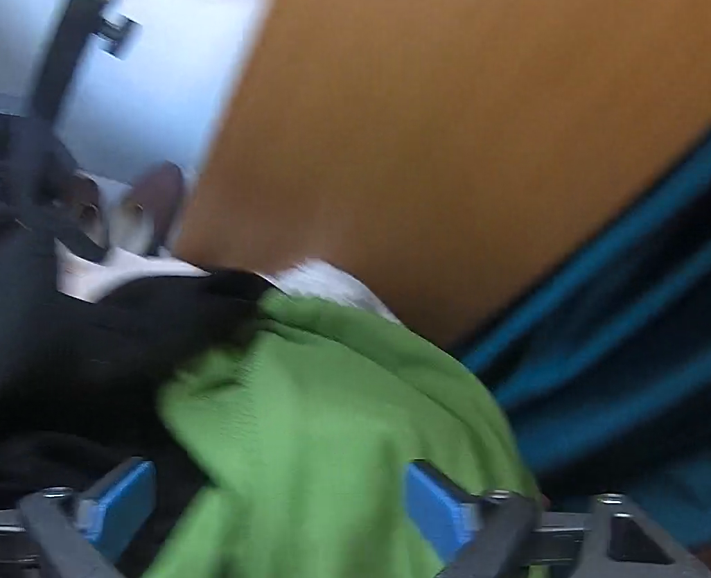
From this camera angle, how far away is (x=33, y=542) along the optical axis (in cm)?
6.6

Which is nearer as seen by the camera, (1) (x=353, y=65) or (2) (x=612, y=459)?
(1) (x=353, y=65)

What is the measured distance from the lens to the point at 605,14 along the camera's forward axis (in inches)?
11.00

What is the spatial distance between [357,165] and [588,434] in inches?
11.88

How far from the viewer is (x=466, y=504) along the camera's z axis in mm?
102

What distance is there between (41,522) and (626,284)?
43.8 cm

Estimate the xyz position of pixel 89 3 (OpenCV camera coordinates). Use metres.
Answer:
(-0.300, -0.356, 0.490)

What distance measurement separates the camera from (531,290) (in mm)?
474

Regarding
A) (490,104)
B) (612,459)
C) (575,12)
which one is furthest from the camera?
(612,459)

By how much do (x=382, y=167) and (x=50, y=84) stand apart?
0.504 metres

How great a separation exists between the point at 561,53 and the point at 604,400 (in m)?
0.288

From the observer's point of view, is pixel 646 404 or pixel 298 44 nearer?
pixel 298 44

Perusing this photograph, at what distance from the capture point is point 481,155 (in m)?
0.371

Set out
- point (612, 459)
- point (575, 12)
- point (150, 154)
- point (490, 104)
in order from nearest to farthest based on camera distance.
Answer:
point (575, 12), point (490, 104), point (612, 459), point (150, 154)

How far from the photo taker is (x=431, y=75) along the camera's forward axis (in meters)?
0.322

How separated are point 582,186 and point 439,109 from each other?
0.143 m

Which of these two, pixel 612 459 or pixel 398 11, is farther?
pixel 612 459

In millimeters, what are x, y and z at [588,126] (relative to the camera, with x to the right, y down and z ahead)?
(179, -124, 349)

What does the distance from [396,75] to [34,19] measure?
0.742m

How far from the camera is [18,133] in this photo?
1.954 feet

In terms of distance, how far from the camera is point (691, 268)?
0.360 m

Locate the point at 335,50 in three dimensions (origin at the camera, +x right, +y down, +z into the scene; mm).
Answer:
(-9, -154, 308)

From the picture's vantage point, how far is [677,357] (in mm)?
375
